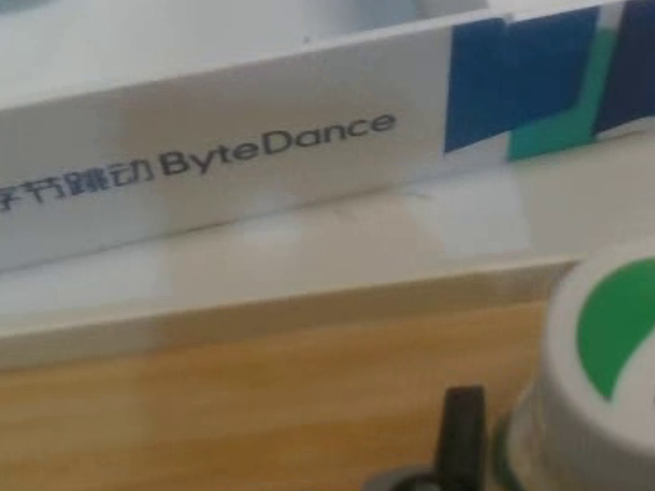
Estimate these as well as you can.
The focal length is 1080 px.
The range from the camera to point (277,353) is 342 mm.
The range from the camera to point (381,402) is 333 mm.
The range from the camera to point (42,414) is 336 mm.
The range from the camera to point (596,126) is 376 mm.
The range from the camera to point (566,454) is 144 mm.
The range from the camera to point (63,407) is 337 mm.
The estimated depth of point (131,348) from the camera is 340 mm.
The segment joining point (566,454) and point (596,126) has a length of 250 mm.
